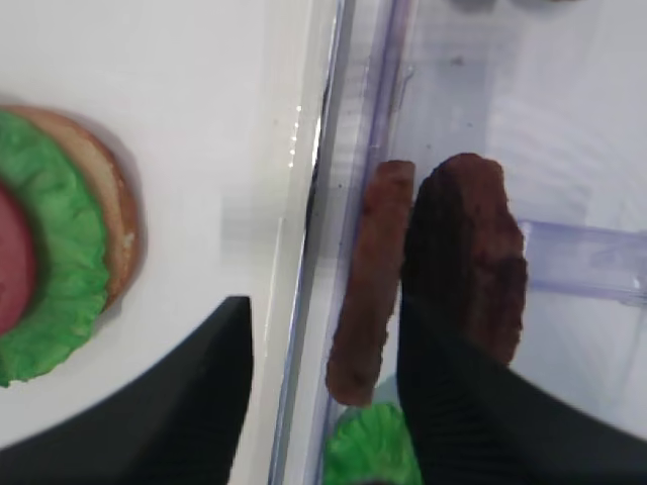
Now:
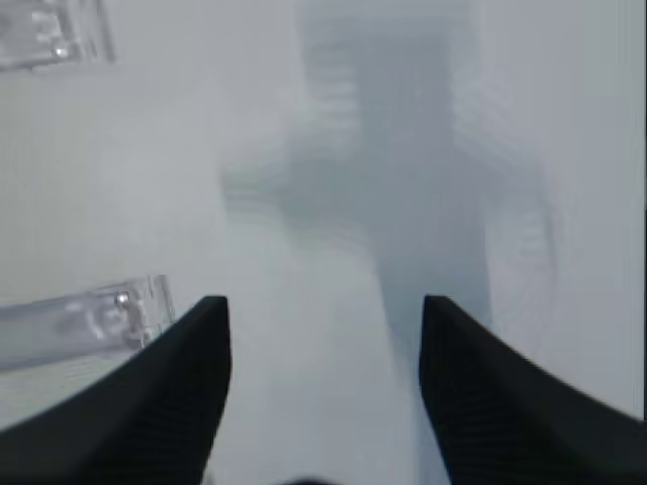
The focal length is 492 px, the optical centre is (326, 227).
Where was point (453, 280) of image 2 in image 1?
out of view
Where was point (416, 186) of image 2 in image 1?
out of view
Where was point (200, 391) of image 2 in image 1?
on the gripper
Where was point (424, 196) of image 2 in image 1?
out of view
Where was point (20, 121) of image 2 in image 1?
out of view
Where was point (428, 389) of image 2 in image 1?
on the gripper
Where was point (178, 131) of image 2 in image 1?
out of view
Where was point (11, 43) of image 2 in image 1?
out of view
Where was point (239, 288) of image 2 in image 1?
out of view
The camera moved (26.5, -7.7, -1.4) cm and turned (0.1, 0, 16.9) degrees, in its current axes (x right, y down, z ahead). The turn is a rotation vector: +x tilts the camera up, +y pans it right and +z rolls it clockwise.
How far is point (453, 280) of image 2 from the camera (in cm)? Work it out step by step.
In image 1: out of view, so can't triangulate
Depth by eye ~ 27.3 cm
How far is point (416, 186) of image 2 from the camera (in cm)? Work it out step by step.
In image 1: out of view, so can't triangulate
Depth by eye ~ 25.7 cm
